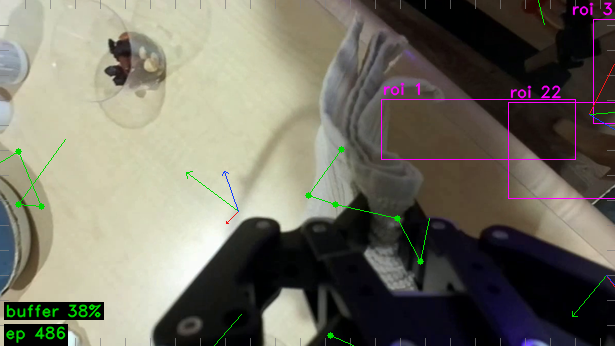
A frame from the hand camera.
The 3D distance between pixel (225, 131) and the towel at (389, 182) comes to 27.7 cm.
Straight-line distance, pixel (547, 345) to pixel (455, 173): 27.8 cm.
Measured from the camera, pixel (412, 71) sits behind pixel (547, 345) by 25.9 cm.
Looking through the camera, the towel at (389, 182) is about 14.3 cm away.
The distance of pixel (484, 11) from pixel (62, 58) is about 99.8 cm.
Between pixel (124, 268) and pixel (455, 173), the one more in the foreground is pixel (455, 173).
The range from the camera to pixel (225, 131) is 39.0 cm.
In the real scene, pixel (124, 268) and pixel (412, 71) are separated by 39.6 cm, point to point.
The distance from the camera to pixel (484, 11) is 100.8 cm.
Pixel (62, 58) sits 43.4 cm from the camera.
